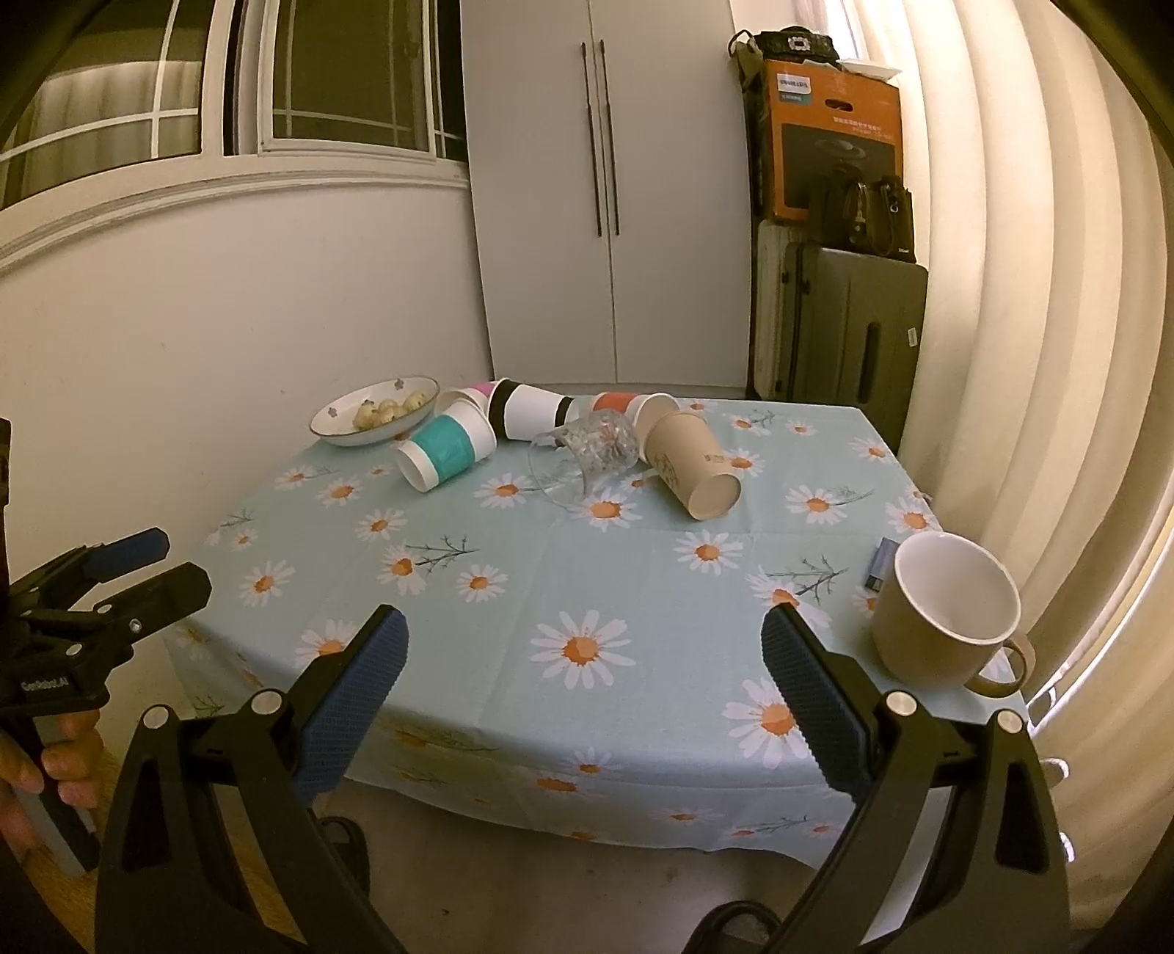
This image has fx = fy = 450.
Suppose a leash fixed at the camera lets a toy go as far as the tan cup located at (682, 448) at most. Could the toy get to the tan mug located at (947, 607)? Yes.
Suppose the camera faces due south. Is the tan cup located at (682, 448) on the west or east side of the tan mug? East.
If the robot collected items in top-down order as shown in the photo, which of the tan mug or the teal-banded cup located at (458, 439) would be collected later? The tan mug.
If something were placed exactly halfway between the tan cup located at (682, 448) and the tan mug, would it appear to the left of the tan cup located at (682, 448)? No.
